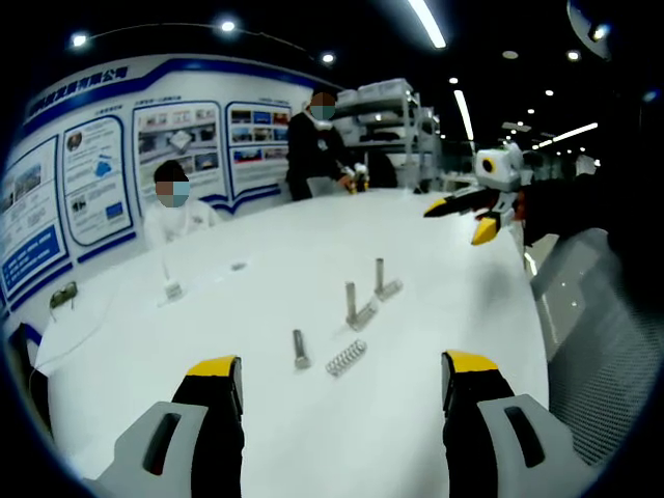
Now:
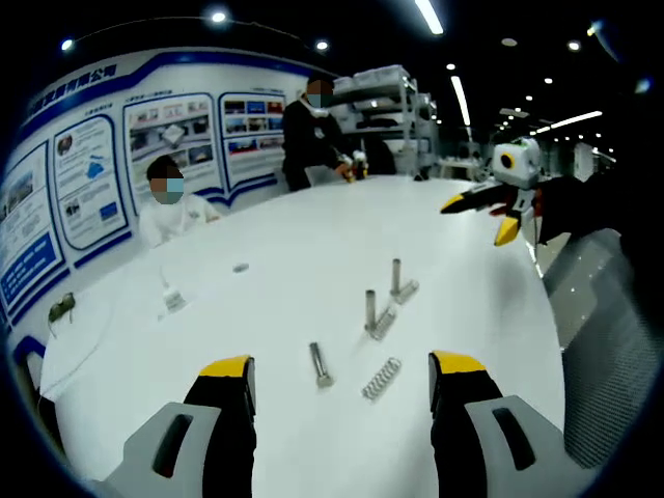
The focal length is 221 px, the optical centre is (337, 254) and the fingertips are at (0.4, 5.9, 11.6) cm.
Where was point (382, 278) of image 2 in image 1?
[367, 278]
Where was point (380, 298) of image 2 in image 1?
[361, 293]
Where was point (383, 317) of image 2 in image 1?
[363, 311]
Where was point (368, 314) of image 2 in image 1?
[349, 307]
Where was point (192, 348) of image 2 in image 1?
[187, 335]
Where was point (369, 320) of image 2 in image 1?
[350, 312]
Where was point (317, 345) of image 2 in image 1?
[300, 331]
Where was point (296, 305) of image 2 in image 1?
[285, 299]
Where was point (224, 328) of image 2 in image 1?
[218, 316]
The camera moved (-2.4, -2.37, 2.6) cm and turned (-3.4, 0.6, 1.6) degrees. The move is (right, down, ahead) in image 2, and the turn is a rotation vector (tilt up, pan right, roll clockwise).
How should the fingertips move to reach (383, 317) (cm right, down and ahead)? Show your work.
Match in image 1: (363, 311)
Lens distortion: small
Without the rotation = (363, 311) rotated by (3.4, -0.6, -1.6) degrees = (362, 296)
Parallax in x = 362 − 383 = -21 px
Pixels from centre = 362 − 337 = 25 px
Depth = (focal length × move right − pixels from centre × move ahead) ÷ parallax = (221 × (-2.4) − 25 × 2.6) ÷ (-21) = (-530.4 − 65) ÷ (-21) = -595.4 ÷ (-21) = 28.4 cm
Right of the camera ≈ 6.1 cm
Down from the camera ≈ 8.5 cm
From the fingertips = (right, down, depth) − fingertips = (6.1, 8.5, 28.4) − (0.4, 5.9, 11.6) = (5.7, 2.6, 16.8) cm
Between the fingers? no
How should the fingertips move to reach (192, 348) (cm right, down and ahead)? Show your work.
Match in image 1: (187, 335)
Lens distortion: too large to triangulate
Depth ≈ 24.3 cm
Right of the camera ≈ -20.7 cm
Down from the camera ≈ 13.3 cm
From the fingertips = (right, down, depth) − fingertips = (-20.7, 13.3, 24.3) − (0.4, 5.9, 11.6) = (-21.1, 7.4, 12.7) cm
Between the fingers? no
